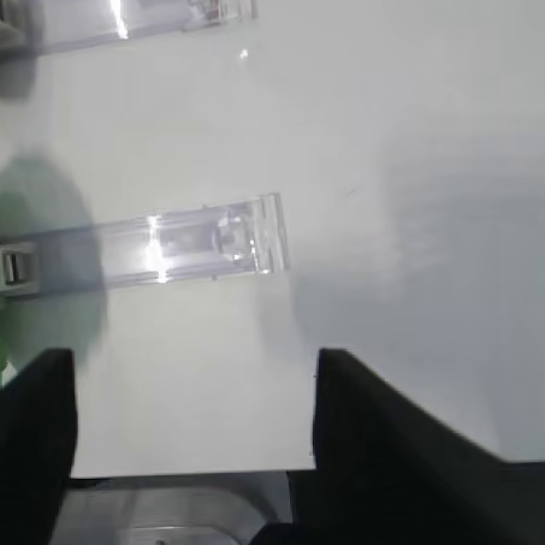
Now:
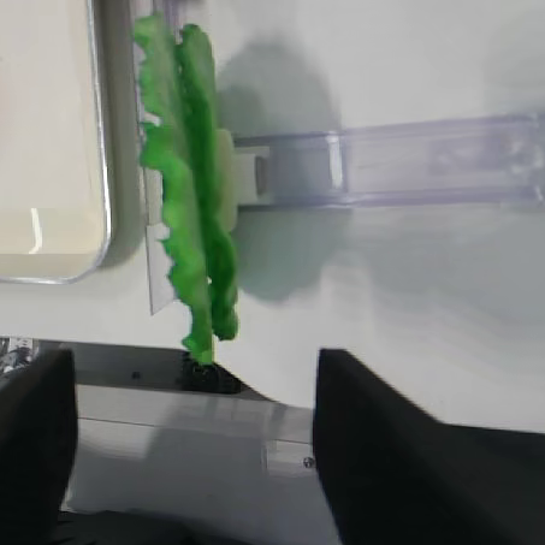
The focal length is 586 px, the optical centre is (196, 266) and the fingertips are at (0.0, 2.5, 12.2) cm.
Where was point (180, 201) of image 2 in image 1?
out of view
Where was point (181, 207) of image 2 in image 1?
out of view
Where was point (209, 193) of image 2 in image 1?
out of view
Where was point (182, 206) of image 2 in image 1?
out of view
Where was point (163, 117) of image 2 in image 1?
out of view
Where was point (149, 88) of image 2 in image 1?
out of view
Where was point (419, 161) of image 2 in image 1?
[153, 248]
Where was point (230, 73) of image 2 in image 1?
[0, 183]
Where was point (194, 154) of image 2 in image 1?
out of view
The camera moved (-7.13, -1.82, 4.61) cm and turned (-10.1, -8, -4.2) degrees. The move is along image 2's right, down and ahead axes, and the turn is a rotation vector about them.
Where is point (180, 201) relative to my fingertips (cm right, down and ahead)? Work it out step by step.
Same point in image 1: out of view, so can't triangulate
Depth ≈ 15.5 cm
Right of the camera = (x - centre x) · depth / focal length = (180 - 196) · 15.5 / 586 = -0.4 cm
Down from the camera = (y - centre y) · depth / focal length = (201 - 266) · 15.5 / 586 = -1.7 cm
From the fingertips = (right, down, depth) - fingertips = (-0.4, -1.7, 15.5) - (0.0, 2.5, 12.2) = (-0.4, -4.2, 3.3) cm
Between the fingers? no
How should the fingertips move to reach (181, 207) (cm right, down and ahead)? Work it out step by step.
Same point in image 1: out of view, so can't triangulate
Depth ≈ 15.6 cm
Right of the camera = (x - centre x) · depth / focal length = (181 - 196) · 15.6 / 586 = -0.4 cm
Down from the camera = (y - centre y) · depth / focal length = (207 - 266) · 15.6 / 586 = -1.6 cm
From the fingertips = (right, down, depth) - fingertips = (-0.4, -1.6, 15.6) - (0.0, 2.5, 12.2) = (-0.4, -4.1, 3.4) cm
Between the fingers? no
